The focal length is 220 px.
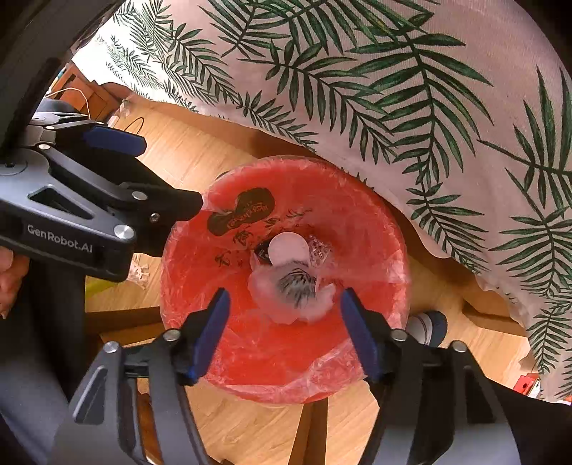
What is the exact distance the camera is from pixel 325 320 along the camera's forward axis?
39.5cm

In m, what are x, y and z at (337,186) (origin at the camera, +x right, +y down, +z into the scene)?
(0.064, -0.060, 0.251)

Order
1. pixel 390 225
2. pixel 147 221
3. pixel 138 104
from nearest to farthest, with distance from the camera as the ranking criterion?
pixel 147 221 < pixel 390 225 < pixel 138 104

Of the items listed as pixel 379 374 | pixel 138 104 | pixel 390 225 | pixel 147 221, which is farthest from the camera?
pixel 138 104

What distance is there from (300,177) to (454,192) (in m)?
0.19

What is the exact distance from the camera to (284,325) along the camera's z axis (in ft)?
1.40

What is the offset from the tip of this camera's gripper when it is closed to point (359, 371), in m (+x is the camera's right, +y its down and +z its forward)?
(0.080, 0.106, 0.064)

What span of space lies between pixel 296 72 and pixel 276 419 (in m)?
0.69

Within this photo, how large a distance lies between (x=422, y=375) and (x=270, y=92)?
0.726ft

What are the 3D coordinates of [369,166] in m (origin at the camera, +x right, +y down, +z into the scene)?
(0.077, -0.063, 0.178)

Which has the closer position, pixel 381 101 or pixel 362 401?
pixel 381 101

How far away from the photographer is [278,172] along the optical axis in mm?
270

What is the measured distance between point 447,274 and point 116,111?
165.5cm

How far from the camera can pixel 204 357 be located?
75 mm

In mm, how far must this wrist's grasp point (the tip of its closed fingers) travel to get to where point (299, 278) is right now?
290

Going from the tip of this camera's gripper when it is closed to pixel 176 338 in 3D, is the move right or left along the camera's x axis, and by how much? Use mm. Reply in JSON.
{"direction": "left", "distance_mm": 43}

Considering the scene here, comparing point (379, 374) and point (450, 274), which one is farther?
point (450, 274)

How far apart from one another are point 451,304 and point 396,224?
41.7 centimetres

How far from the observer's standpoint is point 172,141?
689 millimetres

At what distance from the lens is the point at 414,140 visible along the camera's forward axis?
0.12 m

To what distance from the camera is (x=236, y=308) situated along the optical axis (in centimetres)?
39.0

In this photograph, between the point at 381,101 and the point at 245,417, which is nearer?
the point at 381,101

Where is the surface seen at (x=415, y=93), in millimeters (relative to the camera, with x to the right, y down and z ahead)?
(74, -80, 86)

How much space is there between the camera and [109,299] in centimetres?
62.3

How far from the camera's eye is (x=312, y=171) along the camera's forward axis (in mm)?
254

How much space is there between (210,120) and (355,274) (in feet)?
2.28

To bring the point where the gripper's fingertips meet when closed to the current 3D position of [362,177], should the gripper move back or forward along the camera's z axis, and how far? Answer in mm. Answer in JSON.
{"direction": "forward", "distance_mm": 67}
